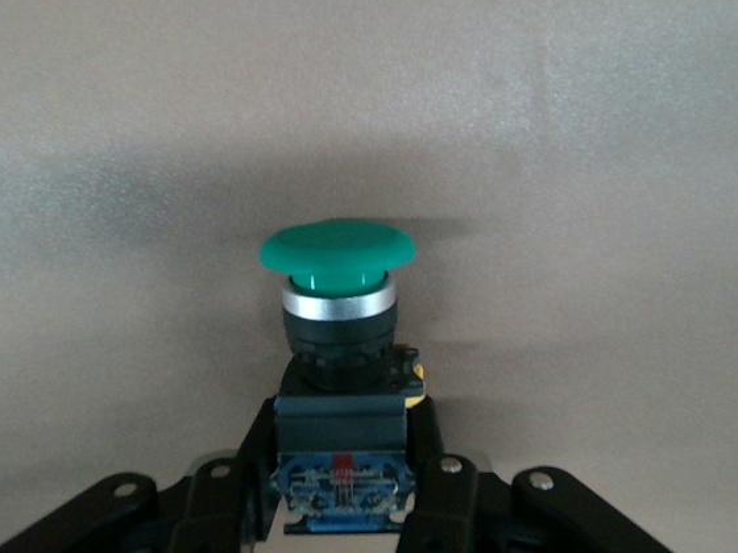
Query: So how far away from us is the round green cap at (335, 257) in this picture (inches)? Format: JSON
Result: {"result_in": 4.9}
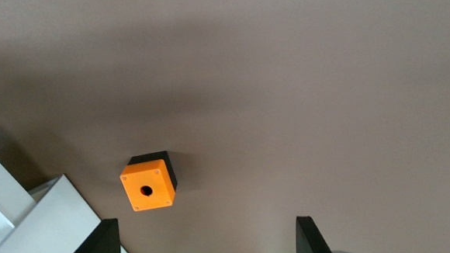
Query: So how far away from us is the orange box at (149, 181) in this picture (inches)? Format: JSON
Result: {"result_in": 20.1}
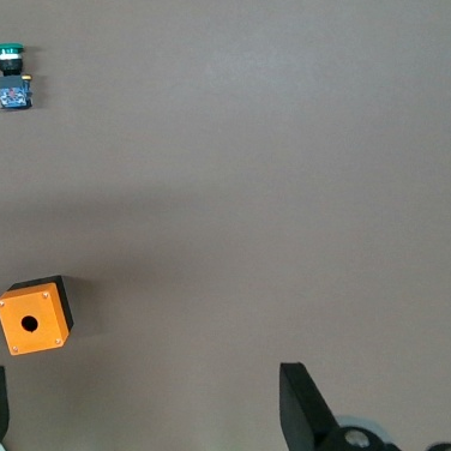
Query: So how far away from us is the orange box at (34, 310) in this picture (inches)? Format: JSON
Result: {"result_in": 23.2}
